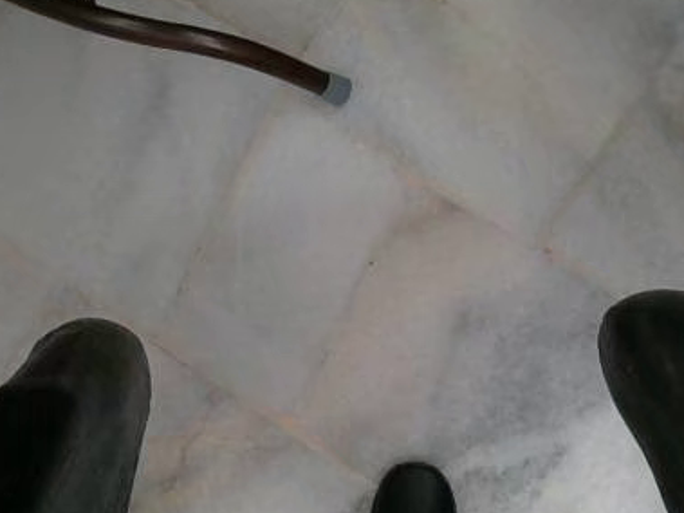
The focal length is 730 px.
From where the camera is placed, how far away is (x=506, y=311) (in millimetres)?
641

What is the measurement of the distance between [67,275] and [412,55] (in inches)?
14.70

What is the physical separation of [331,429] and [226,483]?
0.341ft

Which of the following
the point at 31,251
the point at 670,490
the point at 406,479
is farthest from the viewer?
the point at 31,251

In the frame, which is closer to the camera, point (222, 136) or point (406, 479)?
point (406, 479)

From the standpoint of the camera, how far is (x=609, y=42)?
68.0 cm

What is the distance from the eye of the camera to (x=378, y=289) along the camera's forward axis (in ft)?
2.129

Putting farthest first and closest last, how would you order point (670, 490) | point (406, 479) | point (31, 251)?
point (31, 251) > point (406, 479) > point (670, 490)

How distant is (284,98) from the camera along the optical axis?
26.85 inches

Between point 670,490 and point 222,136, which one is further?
point 222,136

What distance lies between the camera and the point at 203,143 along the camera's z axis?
67.9cm

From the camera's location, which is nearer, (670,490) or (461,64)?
(670,490)

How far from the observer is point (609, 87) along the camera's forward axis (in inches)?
26.51

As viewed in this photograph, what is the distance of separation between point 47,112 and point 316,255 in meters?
0.292

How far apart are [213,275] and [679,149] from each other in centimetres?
41.9

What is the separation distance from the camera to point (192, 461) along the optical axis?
63.4 cm

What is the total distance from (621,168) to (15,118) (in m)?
0.556

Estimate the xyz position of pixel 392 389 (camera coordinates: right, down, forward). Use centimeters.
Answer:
(4.3, 11.5, 63.4)

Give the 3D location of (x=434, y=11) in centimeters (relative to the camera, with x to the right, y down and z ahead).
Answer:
(8.2, -21.9, 69.1)

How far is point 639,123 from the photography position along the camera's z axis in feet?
2.188

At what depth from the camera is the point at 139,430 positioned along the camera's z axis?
3.72 inches

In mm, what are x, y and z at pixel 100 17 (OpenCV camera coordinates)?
(-183, -180, 560)

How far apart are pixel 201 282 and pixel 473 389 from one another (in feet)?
0.844
